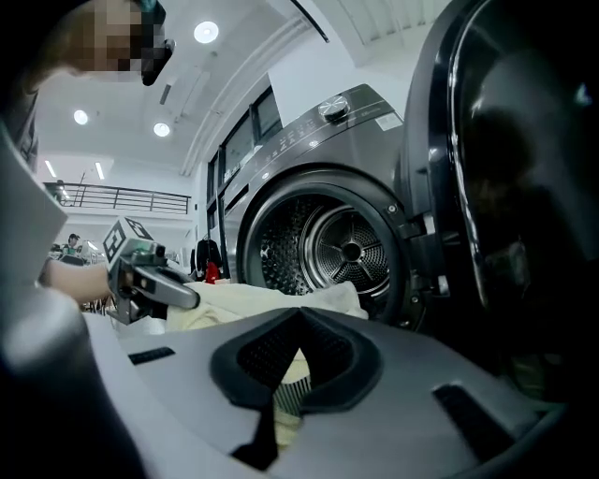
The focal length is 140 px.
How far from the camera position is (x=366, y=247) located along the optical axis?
25.09 inches

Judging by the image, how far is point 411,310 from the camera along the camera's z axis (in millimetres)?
167

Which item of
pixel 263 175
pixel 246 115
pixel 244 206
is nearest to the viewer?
pixel 263 175

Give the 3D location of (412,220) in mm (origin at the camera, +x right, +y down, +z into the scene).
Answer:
(137, -21, 144)

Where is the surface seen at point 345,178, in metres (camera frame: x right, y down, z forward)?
(0.084, -0.108, 0.236)

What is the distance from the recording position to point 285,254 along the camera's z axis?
2.243 feet

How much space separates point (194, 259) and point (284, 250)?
11.563 ft

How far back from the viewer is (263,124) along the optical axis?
2.615 meters

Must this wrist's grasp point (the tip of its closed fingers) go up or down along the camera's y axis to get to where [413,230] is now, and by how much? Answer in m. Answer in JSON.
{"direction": "up", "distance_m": 0.062}

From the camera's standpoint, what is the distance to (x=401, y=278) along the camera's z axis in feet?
0.599

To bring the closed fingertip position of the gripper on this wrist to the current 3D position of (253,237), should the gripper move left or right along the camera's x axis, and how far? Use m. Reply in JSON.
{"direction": "left", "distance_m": 0.127}

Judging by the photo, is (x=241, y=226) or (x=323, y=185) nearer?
(x=323, y=185)

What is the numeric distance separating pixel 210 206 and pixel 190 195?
1780mm

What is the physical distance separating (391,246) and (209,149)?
561.7 cm

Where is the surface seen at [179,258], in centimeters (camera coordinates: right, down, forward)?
(-391.3, 67.7, 376.2)

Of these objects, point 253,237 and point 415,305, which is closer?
point 415,305

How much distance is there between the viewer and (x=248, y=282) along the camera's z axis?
407 mm

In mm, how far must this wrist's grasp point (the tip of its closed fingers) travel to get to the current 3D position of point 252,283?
344

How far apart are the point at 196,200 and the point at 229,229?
4804 mm

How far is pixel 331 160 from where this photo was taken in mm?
236

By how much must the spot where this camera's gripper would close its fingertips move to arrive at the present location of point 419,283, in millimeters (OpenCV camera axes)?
(157, 4, 33)

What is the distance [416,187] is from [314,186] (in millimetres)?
190

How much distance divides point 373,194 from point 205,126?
209.64 inches

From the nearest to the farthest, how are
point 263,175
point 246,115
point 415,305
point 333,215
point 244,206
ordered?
point 415,305
point 263,175
point 244,206
point 333,215
point 246,115

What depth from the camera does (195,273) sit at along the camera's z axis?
272.9 centimetres

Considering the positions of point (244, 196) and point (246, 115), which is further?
point (246, 115)

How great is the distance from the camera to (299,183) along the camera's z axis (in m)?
0.298
